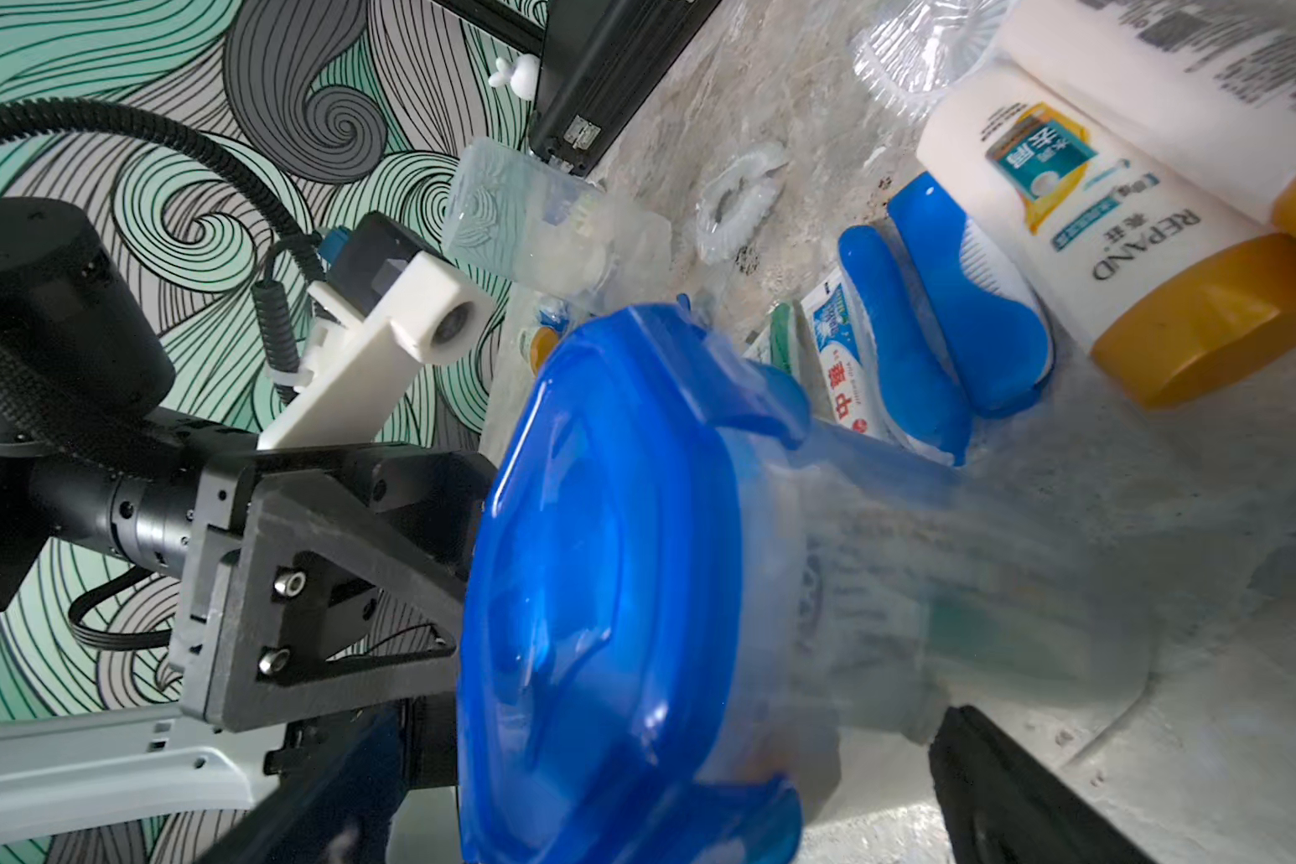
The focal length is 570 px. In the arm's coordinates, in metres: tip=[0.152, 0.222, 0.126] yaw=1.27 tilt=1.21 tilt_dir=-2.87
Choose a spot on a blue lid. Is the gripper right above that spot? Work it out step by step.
Blue lid: pixel (608, 447)
Going straight down, the gripper lands at: (1024, 730)
Gap right in the picture ≈ 0.026 m (measured in the arm's xy plane; from this camera angle, the point appears left of the landing spot)
Gap up in the picture ≈ 0.034 m
Picture right, in the arm's axes = (cos(yaw), sin(yaw)) = (cos(1.27), sin(1.27)) = (0.296, 0.955)
Picture up, in the arm's axes = (-sin(yaw), cos(yaw)) = (-0.955, 0.296)
Move = gap right × picture right + gap up × picture up = 0.026 × (0.296, 0.955) + 0.034 × (-0.955, 0.296) = (-0.025, 0.035) m
Goal = tip + move = (0.152, 0.222) + (-0.025, 0.035) = (0.127, 0.257) m
Distance to move = √((-0.025)² + 0.035²) = 0.043 m
Lined up (within 0.02 m)? 0.043 ≥ 0.02, so no
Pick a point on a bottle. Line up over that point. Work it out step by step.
Bottle: pixel (1172, 286)
Going straight down, the gripper lands at: (1024, 730)
Gap right in the picture ≈ 0.068 m
Gap up in the picture ≈ 0.091 m
Picture right, in the arm's axes = (cos(yaw), sin(yaw)) = (cos(1.27), sin(1.27)) = (0.296, 0.955)
Picture up, in the arm's axes = (-sin(yaw), cos(yaw)) = (-0.955, 0.296)
Move = gap right × picture right + gap up × picture up = 0.068 × (0.296, 0.955) + 0.091 × (-0.955, 0.296) = (-0.067, 0.092) m
Goal = tip + move = (0.152, 0.222) + (-0.067, 0.092) = (0.085, 0.314) m
Distance to move = √((-0.067)² + 0.092²) = 0.114 m
Already lined up (within 0.02 m)? 0.114 ≥ 0.02, so no
